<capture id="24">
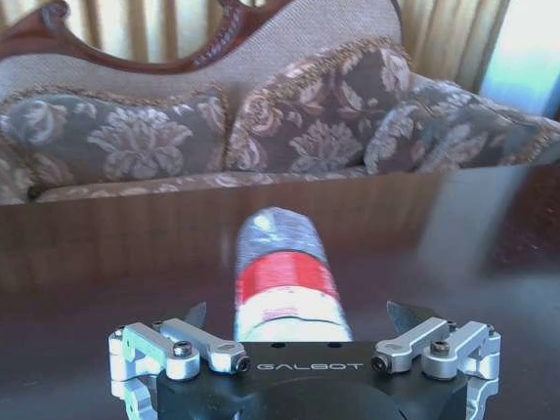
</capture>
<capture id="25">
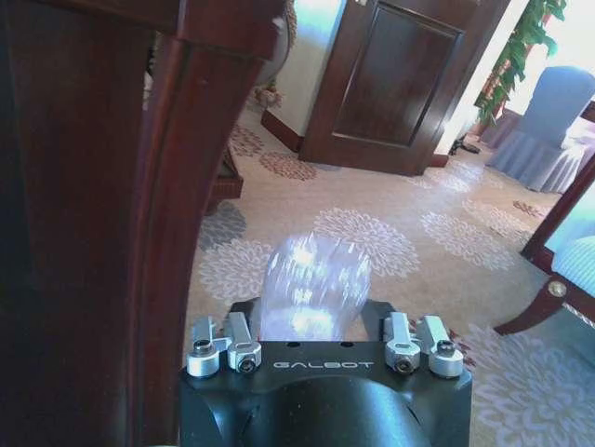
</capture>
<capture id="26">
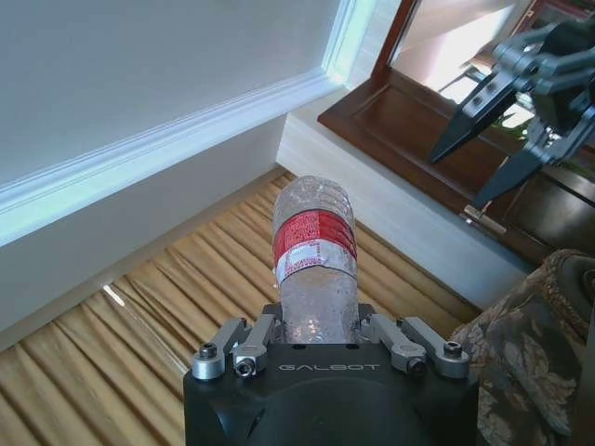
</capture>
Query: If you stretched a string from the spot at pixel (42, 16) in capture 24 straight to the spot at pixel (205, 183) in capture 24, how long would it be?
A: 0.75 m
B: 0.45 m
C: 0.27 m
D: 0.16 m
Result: A
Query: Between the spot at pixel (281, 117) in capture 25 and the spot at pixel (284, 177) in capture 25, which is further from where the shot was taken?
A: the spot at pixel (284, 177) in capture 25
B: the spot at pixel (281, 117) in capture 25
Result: B
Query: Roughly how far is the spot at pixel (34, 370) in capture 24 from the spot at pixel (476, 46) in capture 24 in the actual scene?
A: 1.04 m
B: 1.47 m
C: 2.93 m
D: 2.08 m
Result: C
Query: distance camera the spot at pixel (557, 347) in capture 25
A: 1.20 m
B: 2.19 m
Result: A
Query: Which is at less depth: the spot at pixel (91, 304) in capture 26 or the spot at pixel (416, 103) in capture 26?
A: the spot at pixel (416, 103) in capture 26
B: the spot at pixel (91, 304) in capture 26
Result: B
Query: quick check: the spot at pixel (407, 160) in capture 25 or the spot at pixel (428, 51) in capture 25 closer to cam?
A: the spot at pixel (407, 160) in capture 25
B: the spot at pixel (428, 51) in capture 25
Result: B
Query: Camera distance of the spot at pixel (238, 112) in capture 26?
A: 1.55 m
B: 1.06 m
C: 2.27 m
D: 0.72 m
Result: C
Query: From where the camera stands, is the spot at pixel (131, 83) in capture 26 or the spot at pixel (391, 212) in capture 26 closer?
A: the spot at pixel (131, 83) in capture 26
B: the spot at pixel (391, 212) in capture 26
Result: A
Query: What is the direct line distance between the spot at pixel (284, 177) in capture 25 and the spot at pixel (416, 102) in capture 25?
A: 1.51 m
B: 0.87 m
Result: B
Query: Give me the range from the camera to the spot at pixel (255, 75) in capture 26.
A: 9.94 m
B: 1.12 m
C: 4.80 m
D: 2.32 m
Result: D
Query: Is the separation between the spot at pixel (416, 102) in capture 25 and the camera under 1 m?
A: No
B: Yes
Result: A
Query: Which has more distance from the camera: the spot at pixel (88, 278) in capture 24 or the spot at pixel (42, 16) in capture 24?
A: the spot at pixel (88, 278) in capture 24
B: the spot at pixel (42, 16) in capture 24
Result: B
